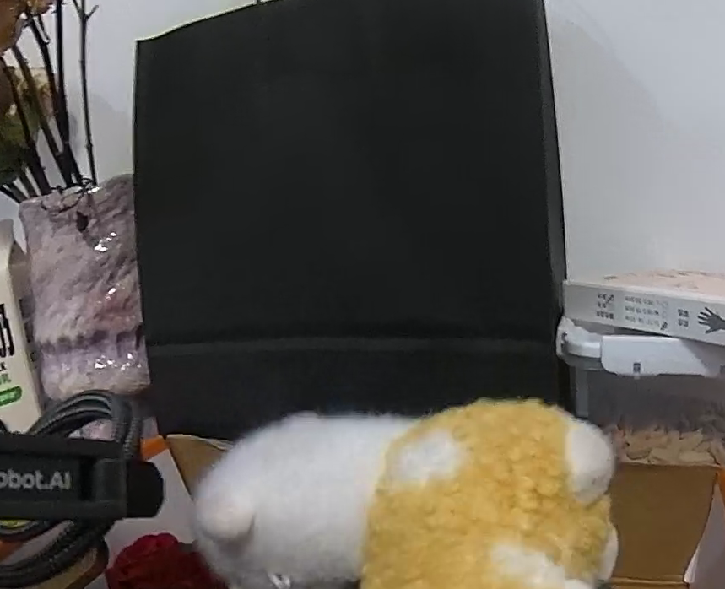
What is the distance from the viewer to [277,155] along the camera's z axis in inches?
13.09

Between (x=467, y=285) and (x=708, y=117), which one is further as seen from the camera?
(x=708, y=117)

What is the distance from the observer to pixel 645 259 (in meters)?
0.37

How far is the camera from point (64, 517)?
120 mm

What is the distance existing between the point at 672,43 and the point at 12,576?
42.1cm

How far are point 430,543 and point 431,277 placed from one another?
20.8cm

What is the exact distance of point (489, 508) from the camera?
10.8 centimetres

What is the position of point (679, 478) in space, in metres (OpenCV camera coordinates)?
(0.143, 0.080, 0.249)

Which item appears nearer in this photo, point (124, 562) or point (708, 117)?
point (124, 562)

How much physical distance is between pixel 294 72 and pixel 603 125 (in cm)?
19.0

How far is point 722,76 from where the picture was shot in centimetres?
33.2

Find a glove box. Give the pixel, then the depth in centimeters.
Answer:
(712, 321), 24.3 centimeters

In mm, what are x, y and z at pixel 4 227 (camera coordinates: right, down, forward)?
(-277, -67, 429)

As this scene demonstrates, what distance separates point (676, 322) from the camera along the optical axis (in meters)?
0.26

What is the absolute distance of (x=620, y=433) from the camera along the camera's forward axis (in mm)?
297

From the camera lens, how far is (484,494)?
0.11 m

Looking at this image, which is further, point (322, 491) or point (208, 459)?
point (208, 459)

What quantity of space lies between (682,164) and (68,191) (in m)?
0.39
